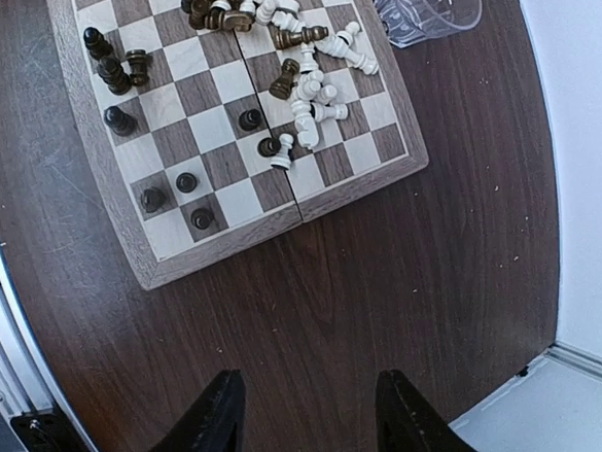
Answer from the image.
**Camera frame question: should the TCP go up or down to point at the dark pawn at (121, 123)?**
Up

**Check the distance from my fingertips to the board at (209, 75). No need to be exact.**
9 inches

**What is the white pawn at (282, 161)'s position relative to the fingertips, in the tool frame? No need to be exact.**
Left by 1 inch; up by 0 inches; forward by 8 inches

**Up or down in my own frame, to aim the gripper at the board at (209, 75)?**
Up

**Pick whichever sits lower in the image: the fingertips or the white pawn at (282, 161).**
The fingertips

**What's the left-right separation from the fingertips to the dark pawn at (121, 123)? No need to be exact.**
Left by 5 inches

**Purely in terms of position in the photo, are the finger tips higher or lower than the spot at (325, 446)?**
Higher

